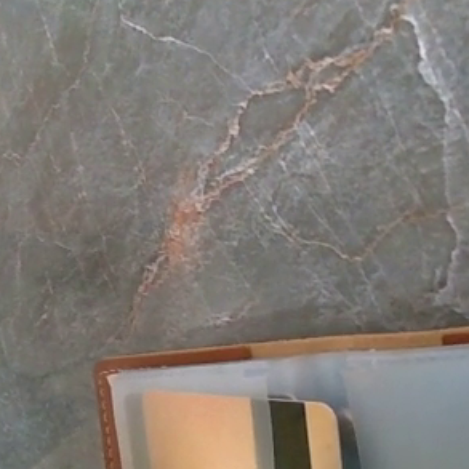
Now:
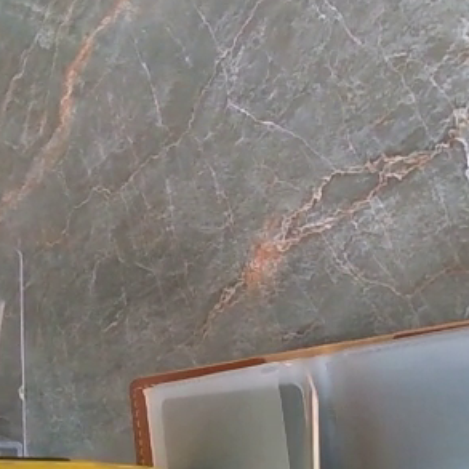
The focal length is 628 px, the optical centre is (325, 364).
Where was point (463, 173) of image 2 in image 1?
[415, 69]
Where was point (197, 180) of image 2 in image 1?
[102, 129]
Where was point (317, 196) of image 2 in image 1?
[234, 130]
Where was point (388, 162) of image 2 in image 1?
[314, 69]
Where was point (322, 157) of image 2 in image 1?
[234, 76]
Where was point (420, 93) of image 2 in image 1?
out of view
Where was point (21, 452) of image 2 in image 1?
out of view
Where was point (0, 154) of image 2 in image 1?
out of view
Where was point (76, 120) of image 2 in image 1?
out of view
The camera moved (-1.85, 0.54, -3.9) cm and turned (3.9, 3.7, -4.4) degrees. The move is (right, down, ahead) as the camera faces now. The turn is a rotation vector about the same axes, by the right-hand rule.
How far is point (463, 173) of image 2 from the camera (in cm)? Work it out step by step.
Same point in image 1: (415, 69)
Lens distortion: small
Without the rotation = (415, 69) rotated by (-3.9, -3.7, 4.4) degrees = (392, 128)
Parallax in x = 392 − 463 = -71 px
Pixels from centre = 392 − 325 = 67 px
Depth = (focal length × move right − pixels from centre × move ahead) / parallax = (628 × (-1.85) − 67 × (-3.9)) / (-71) = (-1161.8 − (-261.3)) / (-71) = -900.5 / (-71) = 12.7 cm
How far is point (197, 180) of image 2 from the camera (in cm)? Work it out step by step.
Same point in image 1: (102, 129)
Lens distortion: small
Without the rotation = (102, 129) rotated by (-3.9, -3.7, 4.4) degrees = (79, 154)
Parallax in x = 79 − 197 = -118 px
Pixels from centre = 79 − 325 = -246 px
Depth = (focal length × move right − pixels from centre × move ahead) / parallax = (628 × (-1.85) − (-246) × (-3.9)) / (-118) = (-1161.8 − 959.4) / (-118) = -2121.2 / (-118) = 18.0 cm
